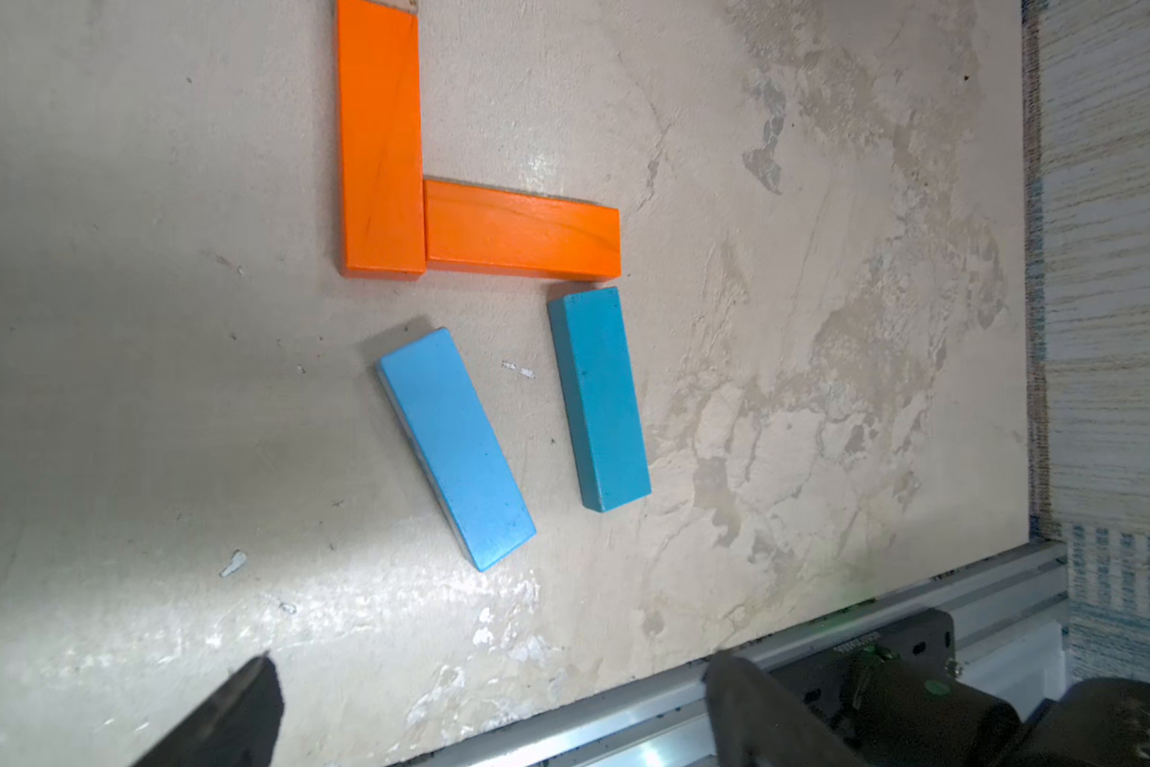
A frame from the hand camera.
object width the blue block near [425, 377]: 1.1 inches
length (the blue block near [425, 377]): 3.3 inches
width (the orange block near [496, 232]): 1.2 inches
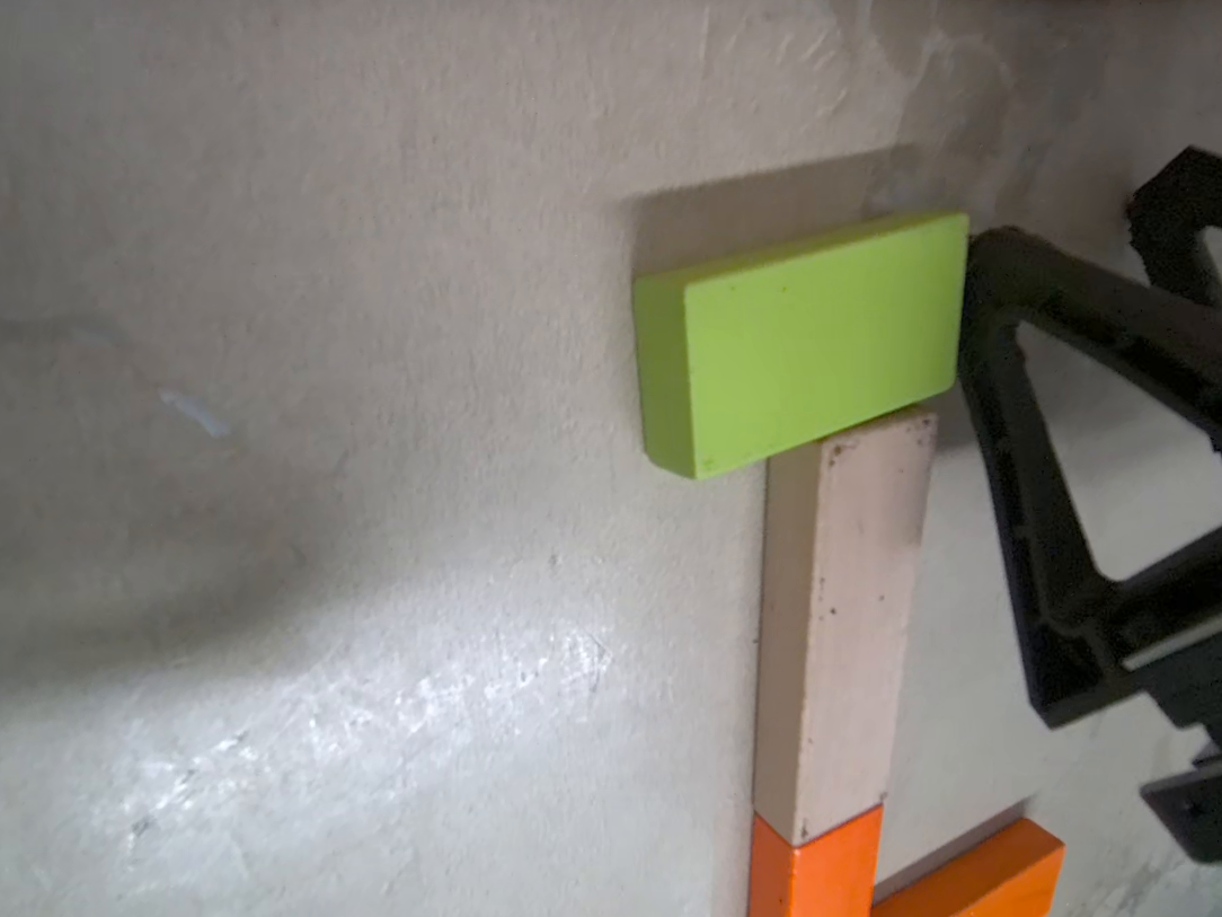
object width the green block near [790, 341]: 1.2 inches
length (the tan wooden block near [842, 486]): 3.4 inches
width (the tan wooden block near [842, 486]): 1.2 inches
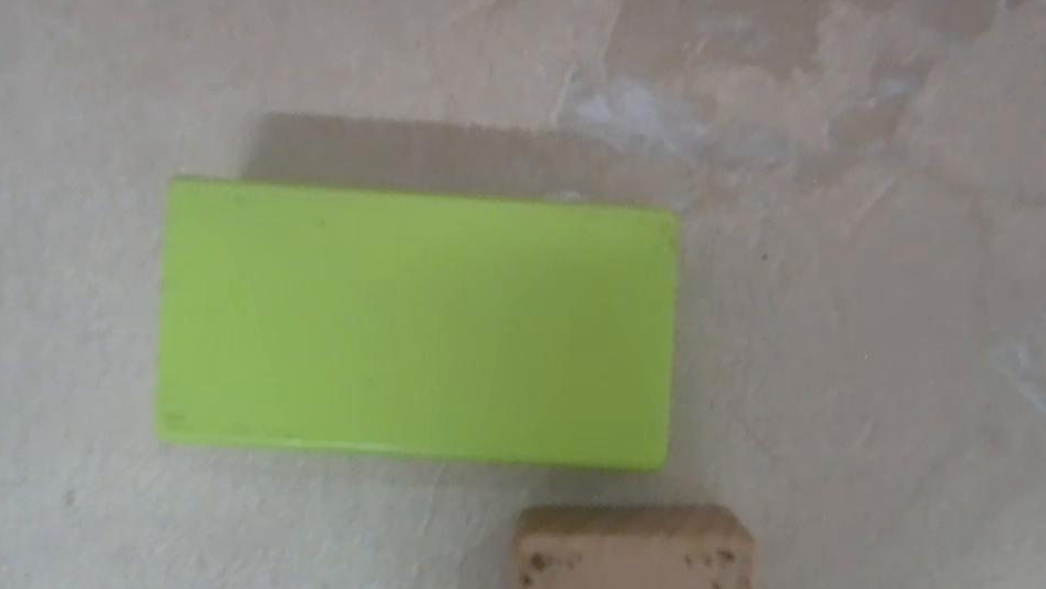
length (the short lime-green block): 2.4 inches
